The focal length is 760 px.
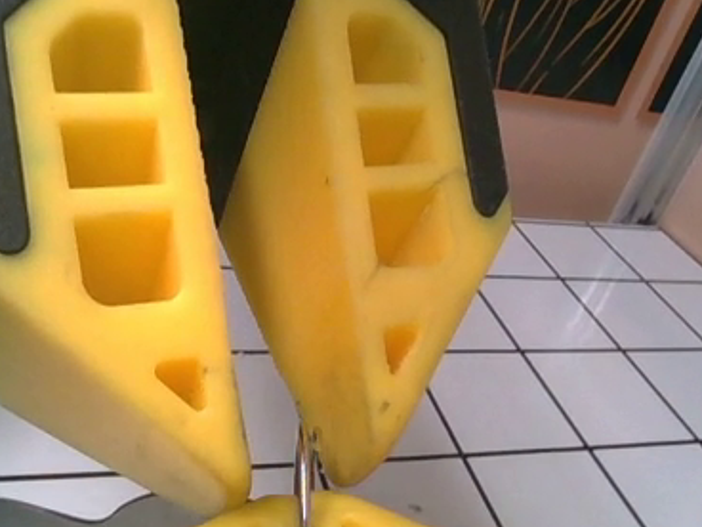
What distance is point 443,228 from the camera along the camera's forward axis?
98 mm

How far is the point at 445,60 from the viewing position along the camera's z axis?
10.3 centimetres

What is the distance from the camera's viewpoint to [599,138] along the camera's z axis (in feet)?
2.881

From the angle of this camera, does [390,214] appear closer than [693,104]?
Yes

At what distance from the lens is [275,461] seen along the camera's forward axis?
0.448 m

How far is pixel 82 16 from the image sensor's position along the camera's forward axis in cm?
8.3

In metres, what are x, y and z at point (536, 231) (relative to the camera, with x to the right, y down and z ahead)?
(0.190, -0.033, 0.795)

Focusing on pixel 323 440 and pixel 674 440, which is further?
pixel 674 440

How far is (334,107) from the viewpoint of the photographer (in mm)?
93

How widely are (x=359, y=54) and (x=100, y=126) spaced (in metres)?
0.039

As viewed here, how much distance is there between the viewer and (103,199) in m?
0.079

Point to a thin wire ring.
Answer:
(304, 480)

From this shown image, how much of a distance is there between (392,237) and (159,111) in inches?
1.38

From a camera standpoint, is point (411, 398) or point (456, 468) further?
point (456, 468)

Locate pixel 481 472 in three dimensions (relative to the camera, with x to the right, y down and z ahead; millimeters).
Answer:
(83, 133, 489)

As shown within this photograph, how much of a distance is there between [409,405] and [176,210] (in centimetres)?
3.6

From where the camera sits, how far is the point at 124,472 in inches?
3.43
